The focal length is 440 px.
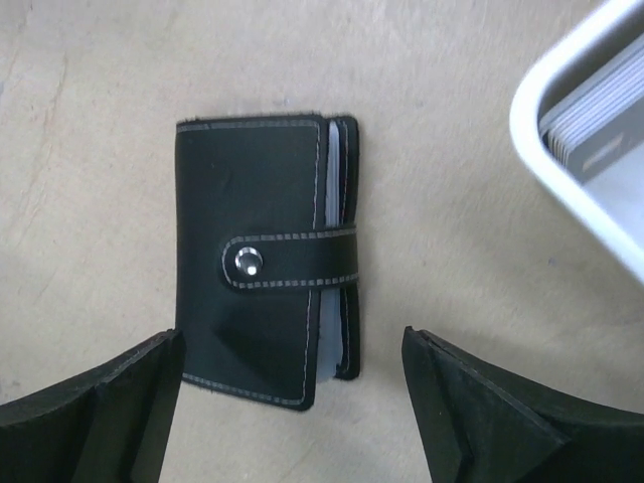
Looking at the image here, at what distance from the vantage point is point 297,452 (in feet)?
0.62

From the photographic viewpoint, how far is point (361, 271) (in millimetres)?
173

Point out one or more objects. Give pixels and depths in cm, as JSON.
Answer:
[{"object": "white tray", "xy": [560, 176], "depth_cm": 9.3}, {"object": "card holder", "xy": [268, 243], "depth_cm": 15.2}]

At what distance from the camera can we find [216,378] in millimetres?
165

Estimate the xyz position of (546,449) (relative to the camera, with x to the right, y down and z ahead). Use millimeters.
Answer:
(40, 37, 79)

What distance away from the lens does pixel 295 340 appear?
0.505 ft

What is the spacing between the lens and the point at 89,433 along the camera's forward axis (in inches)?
3.64

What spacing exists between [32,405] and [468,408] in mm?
100

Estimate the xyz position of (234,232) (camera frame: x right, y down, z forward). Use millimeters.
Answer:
(-32, -3, 158)

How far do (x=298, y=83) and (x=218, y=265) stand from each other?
0.08 meters

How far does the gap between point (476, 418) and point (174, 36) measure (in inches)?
7.69

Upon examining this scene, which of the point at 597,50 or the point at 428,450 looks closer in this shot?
the point at 597,50

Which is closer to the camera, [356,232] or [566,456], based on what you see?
[566,456]

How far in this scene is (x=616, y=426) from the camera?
64 mm

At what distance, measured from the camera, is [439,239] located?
0.531 ft

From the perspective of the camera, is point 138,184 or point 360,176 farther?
point 138,184

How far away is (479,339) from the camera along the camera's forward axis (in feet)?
0.52

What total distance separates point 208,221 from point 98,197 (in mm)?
94
